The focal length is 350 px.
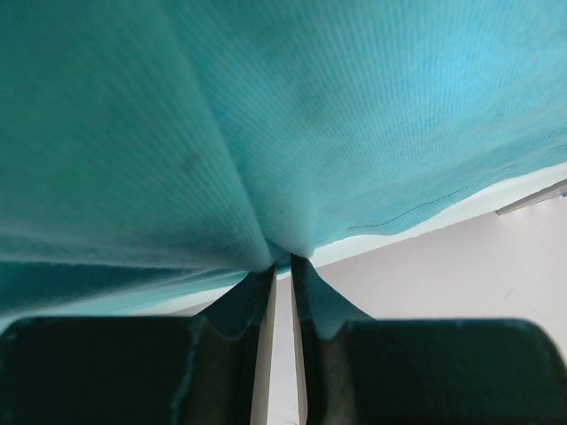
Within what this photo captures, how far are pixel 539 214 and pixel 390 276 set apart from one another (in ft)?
0.66

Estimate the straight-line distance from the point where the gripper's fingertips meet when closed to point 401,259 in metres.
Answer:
0.32

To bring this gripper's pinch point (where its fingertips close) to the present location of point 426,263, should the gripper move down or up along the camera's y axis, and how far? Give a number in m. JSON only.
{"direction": "down", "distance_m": 0.041}

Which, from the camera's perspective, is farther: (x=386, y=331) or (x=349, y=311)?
(x=349, y=311)

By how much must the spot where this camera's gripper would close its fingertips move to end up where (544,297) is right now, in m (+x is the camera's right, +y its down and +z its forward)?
(0.303, 0.078, 0.251)

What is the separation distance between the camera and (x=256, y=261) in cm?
12.2

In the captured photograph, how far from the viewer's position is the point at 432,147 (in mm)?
108

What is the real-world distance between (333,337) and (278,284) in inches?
15.66

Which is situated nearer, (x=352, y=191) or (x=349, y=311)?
(x=349, y=311)

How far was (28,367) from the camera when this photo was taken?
0.104ft

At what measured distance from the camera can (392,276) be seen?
42.4cm

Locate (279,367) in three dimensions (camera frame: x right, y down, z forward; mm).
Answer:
(-8, 181, 412)

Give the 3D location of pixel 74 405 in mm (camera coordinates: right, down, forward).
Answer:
(-18, 17, 30)

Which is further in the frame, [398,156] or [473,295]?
[473,295]

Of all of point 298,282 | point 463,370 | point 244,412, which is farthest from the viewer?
point 298,282

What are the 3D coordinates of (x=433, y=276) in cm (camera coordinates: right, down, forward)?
(17.9, 7.5, 41.9)

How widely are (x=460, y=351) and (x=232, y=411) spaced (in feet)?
0.13

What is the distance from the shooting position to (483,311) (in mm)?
403

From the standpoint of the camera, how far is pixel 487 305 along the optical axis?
1.328 feet

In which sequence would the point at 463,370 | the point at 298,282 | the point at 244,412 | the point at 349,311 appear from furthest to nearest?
the point at 298,282 → the point at 349,311 → the point at 244,412 → the point at 463,370

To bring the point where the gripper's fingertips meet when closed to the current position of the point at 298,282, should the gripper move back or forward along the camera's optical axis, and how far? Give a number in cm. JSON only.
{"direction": "back", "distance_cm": 4.6}

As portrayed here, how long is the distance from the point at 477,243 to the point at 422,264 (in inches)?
2.92

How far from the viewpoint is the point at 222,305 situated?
86mm

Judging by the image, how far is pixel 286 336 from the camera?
1.370 feet

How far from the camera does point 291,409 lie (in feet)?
1.30

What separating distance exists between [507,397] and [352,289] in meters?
0.41
